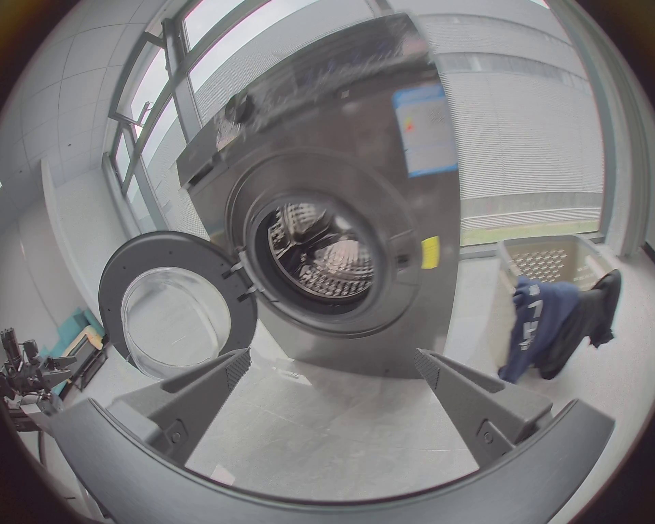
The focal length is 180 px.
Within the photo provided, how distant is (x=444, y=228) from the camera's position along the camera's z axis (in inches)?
9.21

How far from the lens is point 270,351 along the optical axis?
80.3 centimetres

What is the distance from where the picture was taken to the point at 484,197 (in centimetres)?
75.7

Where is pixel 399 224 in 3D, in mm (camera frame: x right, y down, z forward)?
(111, -57, 260)

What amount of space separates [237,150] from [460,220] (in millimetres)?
393

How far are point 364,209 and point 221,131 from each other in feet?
1.019

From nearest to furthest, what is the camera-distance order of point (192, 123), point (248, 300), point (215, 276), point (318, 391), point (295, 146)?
point (295, 146) → point (215, 276) → point (248, 300) → point (318, 391) → point (192, 123)

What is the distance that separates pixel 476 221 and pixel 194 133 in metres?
1.910

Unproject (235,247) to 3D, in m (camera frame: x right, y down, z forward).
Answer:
(-0.242, -0.039, 0.434)

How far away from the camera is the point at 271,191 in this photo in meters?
0.309

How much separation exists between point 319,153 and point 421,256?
22.9 cm

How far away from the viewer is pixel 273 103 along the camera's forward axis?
0.681 ft

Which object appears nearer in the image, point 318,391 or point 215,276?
point 215,276

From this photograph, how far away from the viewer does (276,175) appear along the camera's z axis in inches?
11.29

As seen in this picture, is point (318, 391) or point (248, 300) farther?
point (318, 391)

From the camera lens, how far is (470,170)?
2.369ft

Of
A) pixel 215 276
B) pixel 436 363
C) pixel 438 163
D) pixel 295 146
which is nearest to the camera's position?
pixel 436 363

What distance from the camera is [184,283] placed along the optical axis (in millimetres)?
356

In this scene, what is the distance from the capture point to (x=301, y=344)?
1.908ft

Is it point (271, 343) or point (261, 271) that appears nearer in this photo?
point (261, 271)

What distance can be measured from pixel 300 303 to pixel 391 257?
0.957 ft

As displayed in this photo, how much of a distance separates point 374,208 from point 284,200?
16.2 centimetres

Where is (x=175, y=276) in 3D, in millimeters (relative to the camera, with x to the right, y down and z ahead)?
(-361, 34, 339)
